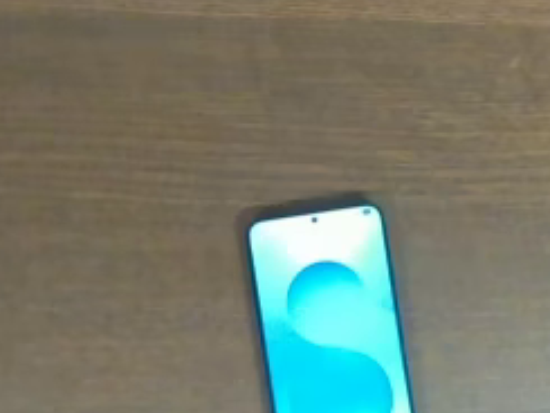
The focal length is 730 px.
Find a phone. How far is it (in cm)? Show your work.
Pixel: (319, 252)
Endpoints: (266, 364), (402, 343)
Span in the image = sqrt((402 - 266)**2 + (364 - 343)**2) = 138 px
True span ~ 7.4 cm
Depth = focal length * true span / span in the image = 730 * 7.4 / 138 = 39.1 cm
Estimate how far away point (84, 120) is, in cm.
39.1
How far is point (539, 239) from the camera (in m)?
0.418
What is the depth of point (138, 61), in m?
0.396
